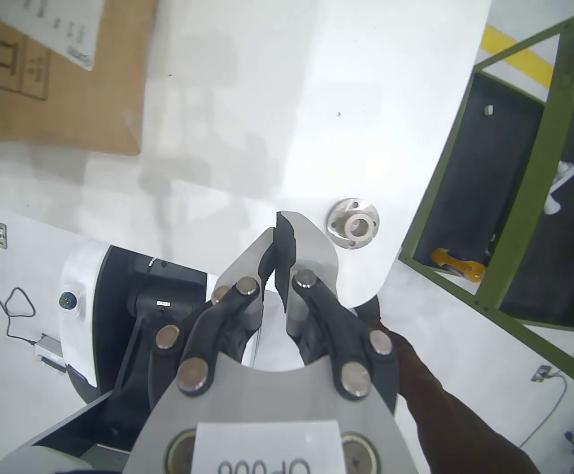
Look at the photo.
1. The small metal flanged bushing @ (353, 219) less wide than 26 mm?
no
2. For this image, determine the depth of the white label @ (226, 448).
Roughly 48 mm from the viewpoint.
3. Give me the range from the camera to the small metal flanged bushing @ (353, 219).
Roughly 230 mm.
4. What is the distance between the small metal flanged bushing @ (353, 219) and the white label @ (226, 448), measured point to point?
I'd say 213 mm.
